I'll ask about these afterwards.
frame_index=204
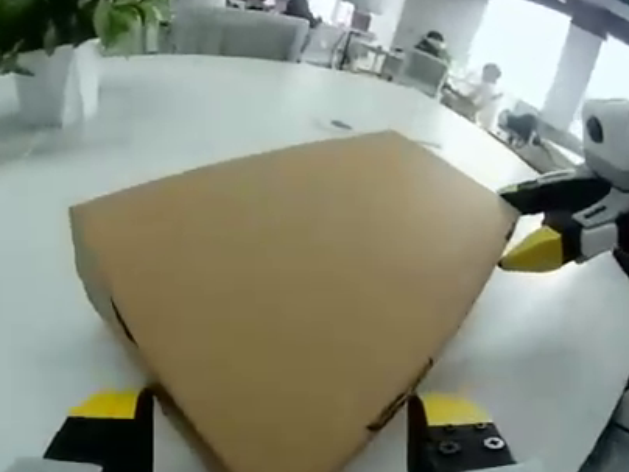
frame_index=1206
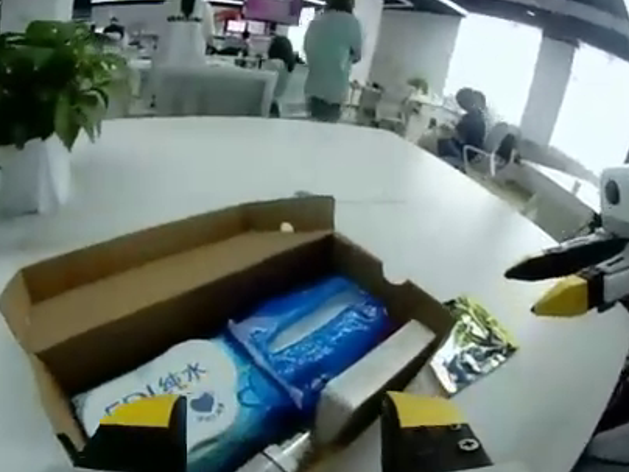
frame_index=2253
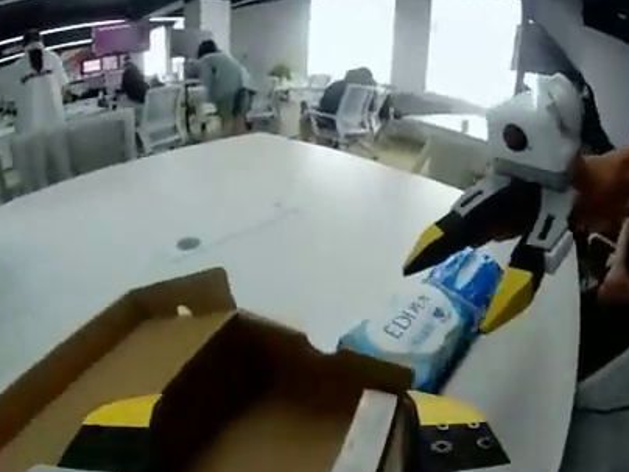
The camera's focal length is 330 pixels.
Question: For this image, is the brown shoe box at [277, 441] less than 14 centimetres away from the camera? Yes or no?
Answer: No.

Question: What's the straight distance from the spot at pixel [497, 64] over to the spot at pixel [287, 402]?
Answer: About 500.2 centimetres, straight-line.

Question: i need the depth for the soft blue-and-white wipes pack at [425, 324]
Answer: 29.8 centimetres from the camera.

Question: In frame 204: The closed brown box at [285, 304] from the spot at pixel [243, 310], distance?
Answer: approx 1.6 centimetres

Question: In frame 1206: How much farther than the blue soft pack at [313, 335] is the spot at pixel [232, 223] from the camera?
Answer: The spot at pixel [232, 223] is 17.1 centimetres farther back.

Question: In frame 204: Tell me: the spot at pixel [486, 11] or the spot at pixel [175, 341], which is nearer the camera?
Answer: Pretty sure it's the spot at pixel [175, 341].

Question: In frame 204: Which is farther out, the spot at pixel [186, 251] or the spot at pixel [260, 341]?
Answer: Probably the spot at pixel [186, 251].

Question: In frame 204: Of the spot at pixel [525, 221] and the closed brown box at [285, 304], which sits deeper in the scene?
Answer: Farther: the spot at pixel [525, 221]

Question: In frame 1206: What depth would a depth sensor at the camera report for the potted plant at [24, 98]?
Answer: Its depth is about 27.4 centimetres.

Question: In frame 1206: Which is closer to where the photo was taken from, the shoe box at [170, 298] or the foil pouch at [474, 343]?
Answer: The shoe box, by the look of it.

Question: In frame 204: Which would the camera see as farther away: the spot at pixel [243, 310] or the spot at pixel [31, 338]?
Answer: The spot at pixel [31, 338] is further.

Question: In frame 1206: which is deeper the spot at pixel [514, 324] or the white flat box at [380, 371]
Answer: The spot at pixel [514, 324] is farther.

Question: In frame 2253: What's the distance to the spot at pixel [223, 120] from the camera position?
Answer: Approximately 306.2 centimetres.

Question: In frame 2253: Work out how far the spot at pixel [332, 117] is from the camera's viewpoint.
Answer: Looks like 323.0 centimetres.

